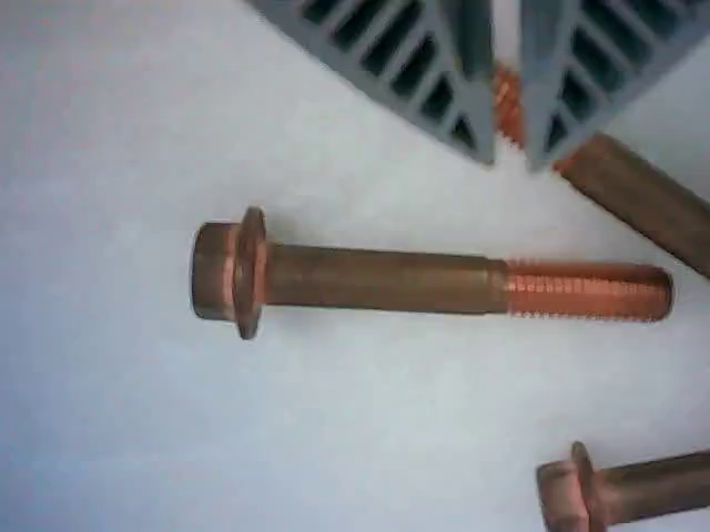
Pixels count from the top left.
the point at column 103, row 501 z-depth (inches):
6.2
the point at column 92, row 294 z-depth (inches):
7.1
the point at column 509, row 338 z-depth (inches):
7.2
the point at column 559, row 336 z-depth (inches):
7.3
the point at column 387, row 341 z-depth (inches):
7.1
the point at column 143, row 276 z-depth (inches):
7.2
